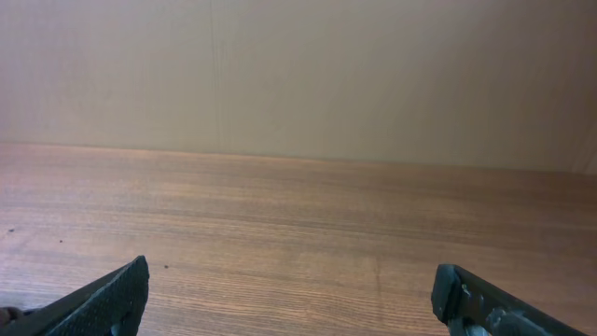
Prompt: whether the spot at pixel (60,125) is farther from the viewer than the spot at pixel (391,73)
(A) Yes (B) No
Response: (A)

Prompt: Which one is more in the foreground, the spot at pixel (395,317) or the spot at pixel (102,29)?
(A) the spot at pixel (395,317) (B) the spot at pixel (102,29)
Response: (A)

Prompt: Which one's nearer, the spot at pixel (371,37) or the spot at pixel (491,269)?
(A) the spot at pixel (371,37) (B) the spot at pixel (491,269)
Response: (B)

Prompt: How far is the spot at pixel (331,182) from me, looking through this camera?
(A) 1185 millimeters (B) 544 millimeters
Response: (B)

